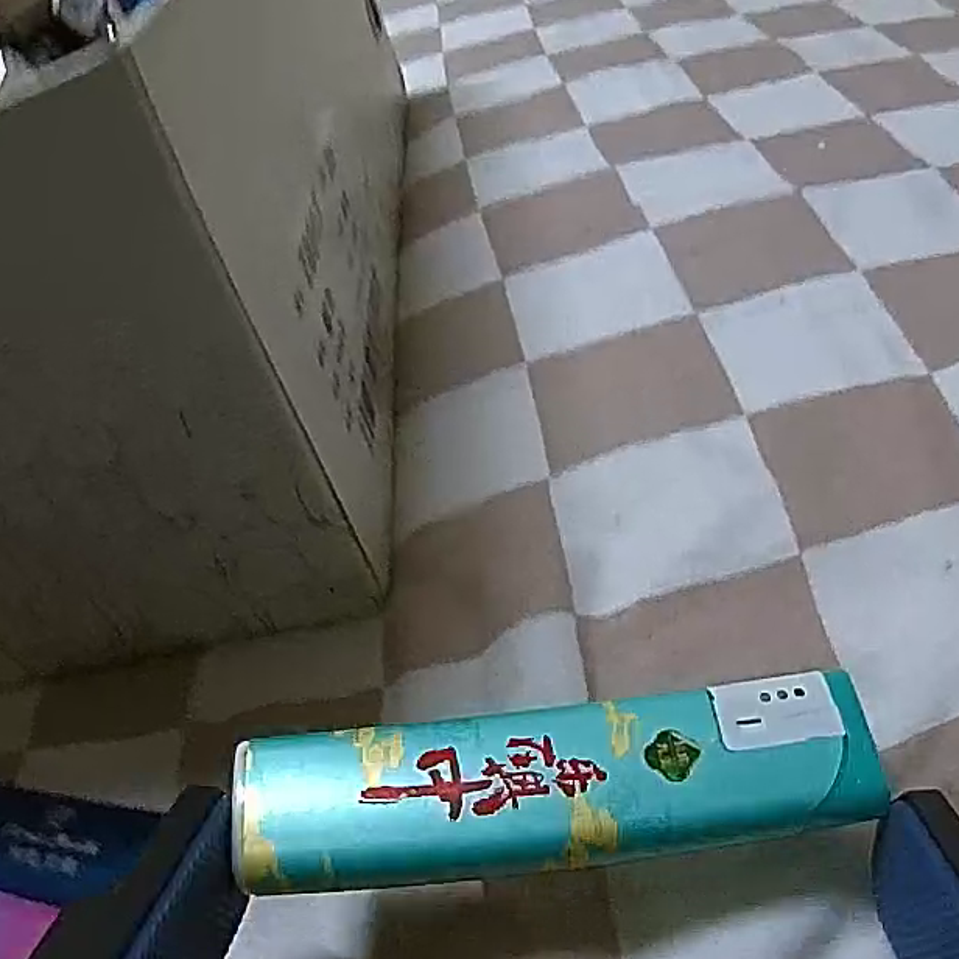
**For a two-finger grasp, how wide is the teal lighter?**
1.9 cm.

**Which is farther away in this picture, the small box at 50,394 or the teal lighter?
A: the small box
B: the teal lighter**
A

